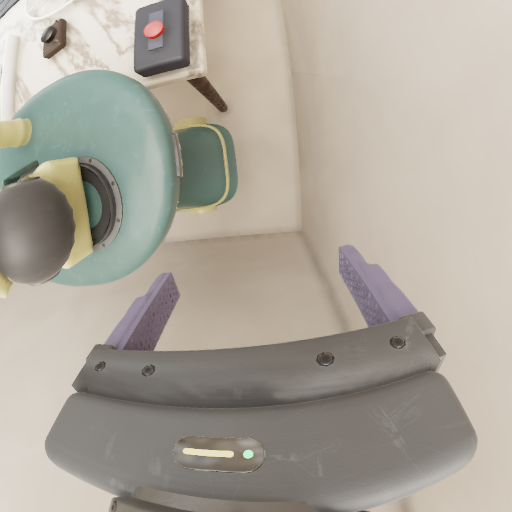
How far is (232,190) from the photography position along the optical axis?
36.48 inches

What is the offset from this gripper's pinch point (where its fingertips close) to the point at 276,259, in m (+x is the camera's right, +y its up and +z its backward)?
(0.085, -0.003, -0.817)

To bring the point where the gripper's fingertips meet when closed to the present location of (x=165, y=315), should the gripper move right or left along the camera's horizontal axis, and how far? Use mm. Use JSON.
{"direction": "left", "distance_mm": 54}

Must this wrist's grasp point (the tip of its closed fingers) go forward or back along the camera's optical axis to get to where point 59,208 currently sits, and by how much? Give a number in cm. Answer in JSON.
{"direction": "forward", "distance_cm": 2.0}

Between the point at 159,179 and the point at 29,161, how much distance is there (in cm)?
25.8

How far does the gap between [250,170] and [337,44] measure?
815 millimetres

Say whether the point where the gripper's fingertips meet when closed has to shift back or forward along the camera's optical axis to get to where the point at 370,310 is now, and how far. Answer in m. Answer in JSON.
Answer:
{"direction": "back", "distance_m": 0.057}

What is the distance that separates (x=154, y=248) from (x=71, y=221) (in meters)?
0.13

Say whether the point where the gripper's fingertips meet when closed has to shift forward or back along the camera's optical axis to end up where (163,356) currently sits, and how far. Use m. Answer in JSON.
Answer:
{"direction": "back", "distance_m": 0.088}

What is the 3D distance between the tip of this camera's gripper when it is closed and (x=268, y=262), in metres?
0.80

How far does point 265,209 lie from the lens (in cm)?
121.4

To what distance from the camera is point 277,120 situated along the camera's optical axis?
1019 millimetres

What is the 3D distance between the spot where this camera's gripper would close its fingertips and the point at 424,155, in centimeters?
23.5

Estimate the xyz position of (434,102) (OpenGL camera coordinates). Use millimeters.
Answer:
(185, 159, -159)

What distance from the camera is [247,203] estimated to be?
3.943 feet

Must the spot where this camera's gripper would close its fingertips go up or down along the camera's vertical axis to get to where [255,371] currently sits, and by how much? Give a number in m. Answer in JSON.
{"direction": "down", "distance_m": 0.019}

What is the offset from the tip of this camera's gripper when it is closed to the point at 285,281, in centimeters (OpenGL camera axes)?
(10.2, -7.7, -65.4)

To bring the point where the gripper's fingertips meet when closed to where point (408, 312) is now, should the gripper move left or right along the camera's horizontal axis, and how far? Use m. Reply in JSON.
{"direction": "right", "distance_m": 0.060}

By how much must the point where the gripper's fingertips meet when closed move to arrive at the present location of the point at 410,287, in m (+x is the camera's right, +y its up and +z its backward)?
(0.207, -0.031, -0.115)

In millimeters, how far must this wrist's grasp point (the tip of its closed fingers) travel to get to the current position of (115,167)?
237
